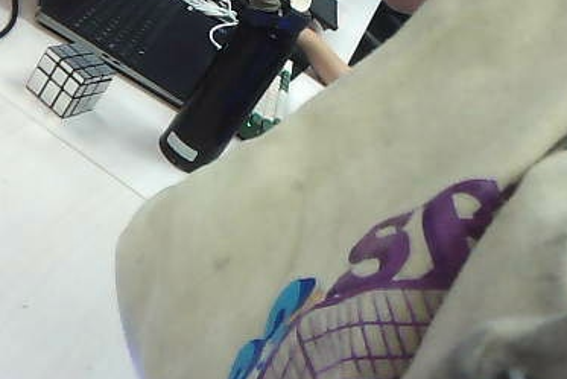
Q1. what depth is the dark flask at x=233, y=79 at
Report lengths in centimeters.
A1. Depth: 79.8 cm.

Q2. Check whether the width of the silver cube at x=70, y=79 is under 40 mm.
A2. No.

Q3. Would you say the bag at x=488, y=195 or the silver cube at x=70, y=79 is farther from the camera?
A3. The silver cube is the more distant one.

